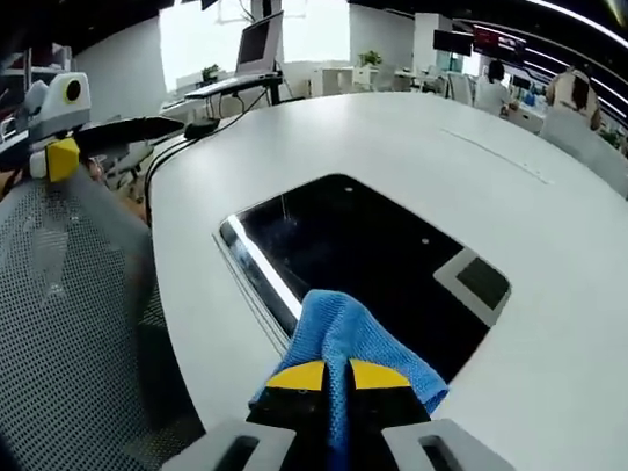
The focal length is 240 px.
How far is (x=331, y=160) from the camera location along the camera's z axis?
332 millimetres

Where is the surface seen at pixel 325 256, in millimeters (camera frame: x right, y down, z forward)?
(8, 16, 186)

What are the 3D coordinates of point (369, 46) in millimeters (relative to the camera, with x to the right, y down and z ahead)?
(1205, -4452, 4341)

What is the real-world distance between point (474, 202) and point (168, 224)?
361 millimetres

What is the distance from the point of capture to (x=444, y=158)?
0.34m

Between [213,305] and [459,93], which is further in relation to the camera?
[459,93]

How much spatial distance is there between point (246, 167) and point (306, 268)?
22.5 centimetres

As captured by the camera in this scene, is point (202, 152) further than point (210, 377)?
Yes

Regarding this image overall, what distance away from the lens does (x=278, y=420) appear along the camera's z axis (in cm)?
5.7

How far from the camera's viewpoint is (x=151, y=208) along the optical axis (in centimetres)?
29.3

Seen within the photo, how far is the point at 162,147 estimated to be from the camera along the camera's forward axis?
1.742 feet

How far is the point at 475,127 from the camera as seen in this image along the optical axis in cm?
52.7

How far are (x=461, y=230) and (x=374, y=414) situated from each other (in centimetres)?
20.2

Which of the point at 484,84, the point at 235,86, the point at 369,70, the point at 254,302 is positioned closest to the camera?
the point at 254,302

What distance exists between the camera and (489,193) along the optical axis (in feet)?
0.84

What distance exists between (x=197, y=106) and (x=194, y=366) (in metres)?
2.40

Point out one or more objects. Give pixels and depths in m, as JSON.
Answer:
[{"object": "cloth", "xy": [348, 334], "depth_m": 0.122}]

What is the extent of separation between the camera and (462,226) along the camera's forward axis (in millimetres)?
210
